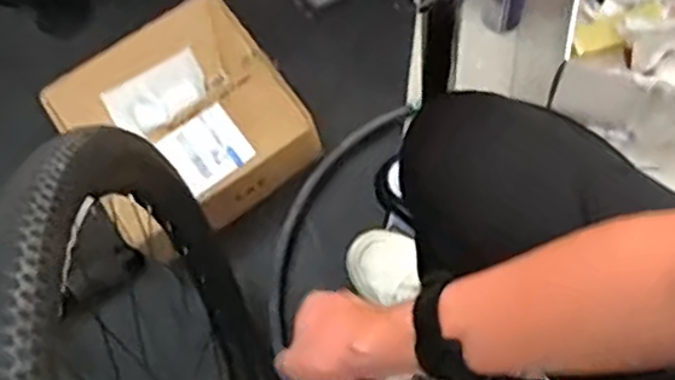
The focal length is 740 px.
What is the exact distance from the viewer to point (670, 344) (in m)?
0.373

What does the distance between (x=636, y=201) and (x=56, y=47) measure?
1.059 meters

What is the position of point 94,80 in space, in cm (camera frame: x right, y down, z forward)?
(-33.0, -15.3, 105.5)

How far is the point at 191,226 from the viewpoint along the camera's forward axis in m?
0.863

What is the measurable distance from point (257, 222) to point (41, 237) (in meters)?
0.581

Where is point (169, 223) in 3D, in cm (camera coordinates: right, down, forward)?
(-17.8, 3.4, 83.6)

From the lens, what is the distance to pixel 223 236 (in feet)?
3.321

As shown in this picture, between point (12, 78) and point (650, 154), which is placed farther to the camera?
point (12, 78)

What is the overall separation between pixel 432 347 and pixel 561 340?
0.306 feet

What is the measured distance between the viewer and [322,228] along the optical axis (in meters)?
1.108

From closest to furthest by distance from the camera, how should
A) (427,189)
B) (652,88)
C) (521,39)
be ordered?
(427,189) → (652,88) → (521,39)

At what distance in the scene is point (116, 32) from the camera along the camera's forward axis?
1.230 meters

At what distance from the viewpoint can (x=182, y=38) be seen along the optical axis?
1.069m

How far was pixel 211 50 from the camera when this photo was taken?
106.6 cm

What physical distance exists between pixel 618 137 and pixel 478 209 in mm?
565

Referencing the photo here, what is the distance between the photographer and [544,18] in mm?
1163

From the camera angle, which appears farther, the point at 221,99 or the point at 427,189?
the point at 221,99

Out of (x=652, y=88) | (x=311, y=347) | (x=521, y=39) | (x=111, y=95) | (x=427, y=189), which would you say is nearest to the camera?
(x=311, y=347)

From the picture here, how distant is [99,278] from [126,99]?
0.246 m

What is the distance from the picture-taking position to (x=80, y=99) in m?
1.044

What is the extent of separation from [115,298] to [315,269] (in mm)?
280

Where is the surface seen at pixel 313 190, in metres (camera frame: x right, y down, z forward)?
(-0.031, -0.001, 1.100)
